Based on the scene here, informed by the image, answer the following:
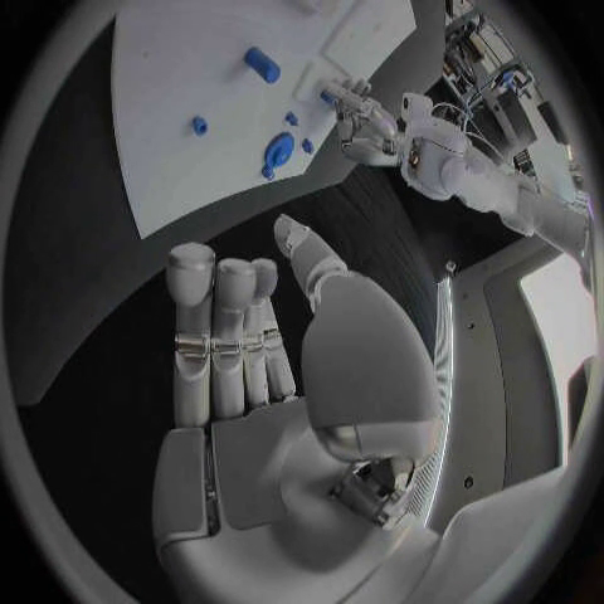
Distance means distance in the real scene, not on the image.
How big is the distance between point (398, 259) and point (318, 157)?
1.440 meters

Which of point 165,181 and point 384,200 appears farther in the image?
point 384,200

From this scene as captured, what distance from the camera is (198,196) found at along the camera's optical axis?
0.679ft

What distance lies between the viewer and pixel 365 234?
1.243 m

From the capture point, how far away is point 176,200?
17.8 centimetres

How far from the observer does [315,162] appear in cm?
39.3

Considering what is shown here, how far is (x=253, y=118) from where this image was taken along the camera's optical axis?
16.3 cm

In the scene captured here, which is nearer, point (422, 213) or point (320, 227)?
point (320, 227)

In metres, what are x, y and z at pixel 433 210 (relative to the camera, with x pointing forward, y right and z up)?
(2.086, 2.235, 1.188)

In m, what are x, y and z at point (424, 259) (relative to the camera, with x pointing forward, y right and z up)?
(2.155, 1.979, 0.515)

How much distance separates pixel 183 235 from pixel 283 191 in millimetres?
273

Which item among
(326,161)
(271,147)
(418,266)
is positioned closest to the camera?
(271,147)

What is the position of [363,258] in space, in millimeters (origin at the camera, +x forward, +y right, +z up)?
(1111, 460, 238)

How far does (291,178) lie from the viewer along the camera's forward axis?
382mm

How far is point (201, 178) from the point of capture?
185 mm

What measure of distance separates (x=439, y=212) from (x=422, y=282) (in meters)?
1.231

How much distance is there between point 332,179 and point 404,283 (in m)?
1.206

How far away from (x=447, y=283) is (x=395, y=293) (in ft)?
5.959

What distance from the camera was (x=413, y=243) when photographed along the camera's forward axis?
2012mm

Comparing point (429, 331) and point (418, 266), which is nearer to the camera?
point (429, 331)

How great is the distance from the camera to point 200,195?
20.9 centimetres

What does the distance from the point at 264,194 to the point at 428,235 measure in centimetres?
306.9

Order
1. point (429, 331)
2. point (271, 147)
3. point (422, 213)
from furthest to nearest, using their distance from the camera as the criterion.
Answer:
1. point (422, 213)
2. point (429, 331)
3. point (271, 147)
